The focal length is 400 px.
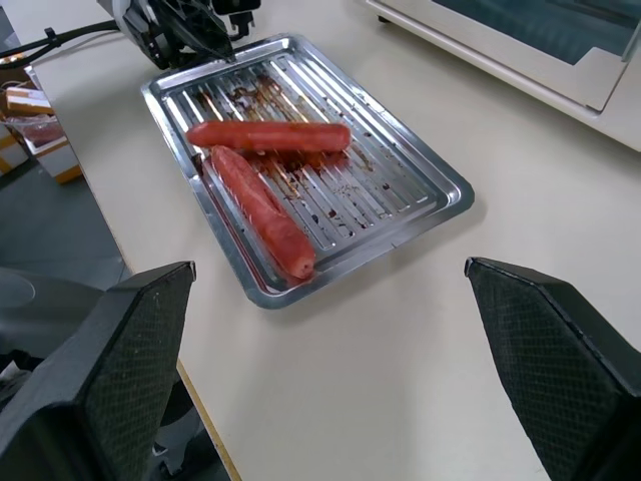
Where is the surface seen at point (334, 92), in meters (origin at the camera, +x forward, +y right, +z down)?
(0.326, 0.015, -0.122)

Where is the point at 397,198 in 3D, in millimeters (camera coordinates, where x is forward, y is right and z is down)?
(255, 53, -27)

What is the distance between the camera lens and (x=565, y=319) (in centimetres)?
6.6

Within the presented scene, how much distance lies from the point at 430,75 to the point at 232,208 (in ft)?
0.710

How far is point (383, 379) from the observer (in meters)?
0.190

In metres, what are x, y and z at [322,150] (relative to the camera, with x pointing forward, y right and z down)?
(0.279, 0.005, -0.063)

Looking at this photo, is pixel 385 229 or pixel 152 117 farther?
pixel 152 117

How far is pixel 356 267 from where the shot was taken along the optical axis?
223 millimetres

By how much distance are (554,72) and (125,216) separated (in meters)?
0.302

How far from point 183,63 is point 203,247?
7.53 inches

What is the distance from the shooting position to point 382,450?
17.1 centimetres

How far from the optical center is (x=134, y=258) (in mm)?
245

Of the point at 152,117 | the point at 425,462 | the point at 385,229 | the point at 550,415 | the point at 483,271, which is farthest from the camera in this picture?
the point at 152,117

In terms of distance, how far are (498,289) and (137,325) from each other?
0.075 m

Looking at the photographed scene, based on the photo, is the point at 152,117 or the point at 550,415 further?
the point at 152,117

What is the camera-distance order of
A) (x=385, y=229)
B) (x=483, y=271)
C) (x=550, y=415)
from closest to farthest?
(x=550, y=415) → (x=483, y=271) → (x=385, y=229)

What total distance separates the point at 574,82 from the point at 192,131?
252 millimetres

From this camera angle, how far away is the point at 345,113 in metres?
0.309

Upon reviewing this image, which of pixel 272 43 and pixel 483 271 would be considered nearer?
pixel 483 271

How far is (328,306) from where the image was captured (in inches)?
8.55

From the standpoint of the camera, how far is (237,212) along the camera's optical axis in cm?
25.1

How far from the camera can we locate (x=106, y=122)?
1.140 ft
